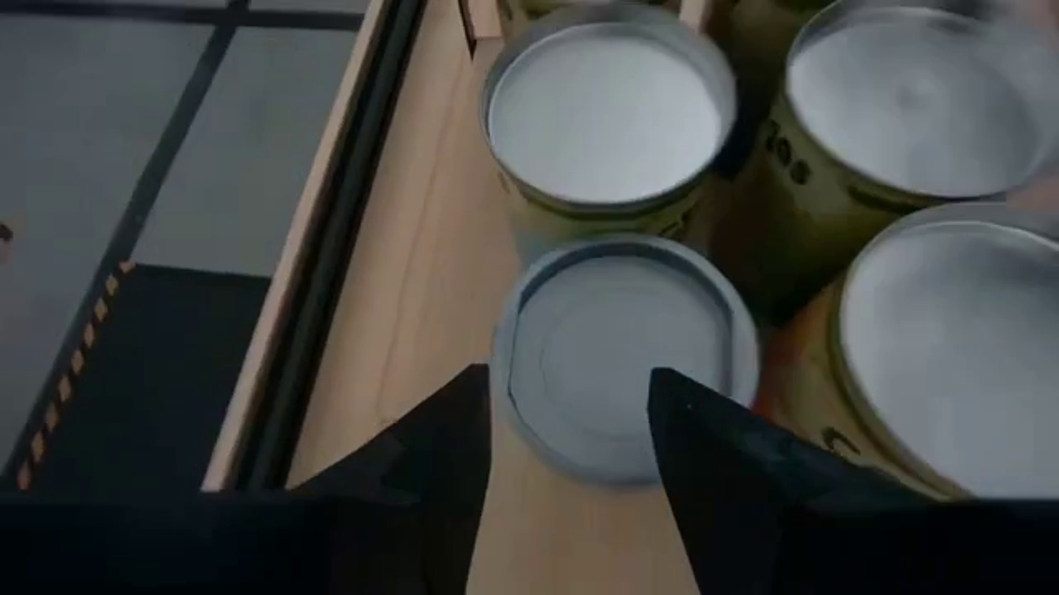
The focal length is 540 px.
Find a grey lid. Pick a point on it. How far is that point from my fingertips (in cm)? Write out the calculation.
Where the fingertips would meet: pixel (582, 396), depth ≈ 11.0 cm
Grey lid: pixel (622, 308), depth ≈ 11.1 cm
Ahead = object depth - fingertip depth = 11.1 - 11.0 = 0.1 cm
Right of the fingertips ≈ 0.9 cm
Down from the fingertips ≈ -1.8 cm
Straight-line distance = sqrt(ahead^2 + right^2 + down^2) = sqrt(0.1^2 + 0.9^2 + (-1.8)^2) = 2.0 cm
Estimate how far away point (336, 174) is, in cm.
27.7
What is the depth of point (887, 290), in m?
0.10
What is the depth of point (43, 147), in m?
1.39
